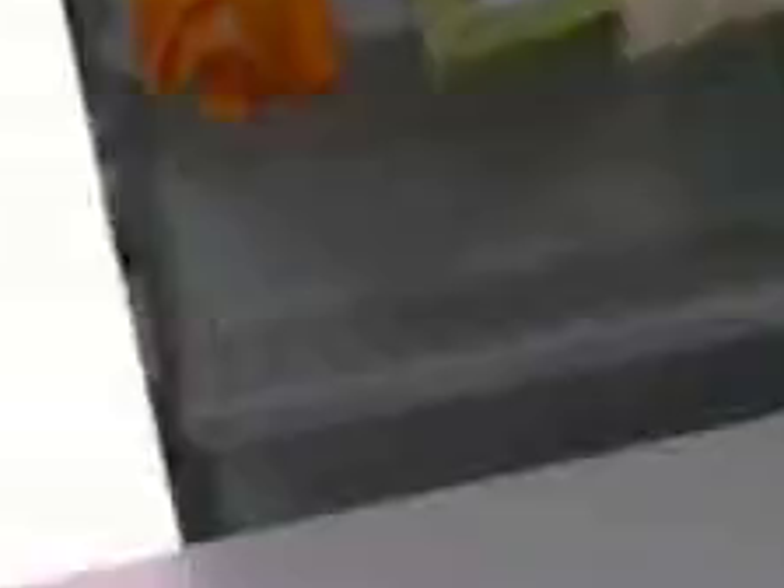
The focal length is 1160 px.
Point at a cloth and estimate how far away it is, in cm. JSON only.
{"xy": [232, 1], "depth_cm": 103.4}
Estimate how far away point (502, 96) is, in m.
1.470
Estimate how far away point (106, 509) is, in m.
1.741
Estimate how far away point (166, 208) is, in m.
1.434
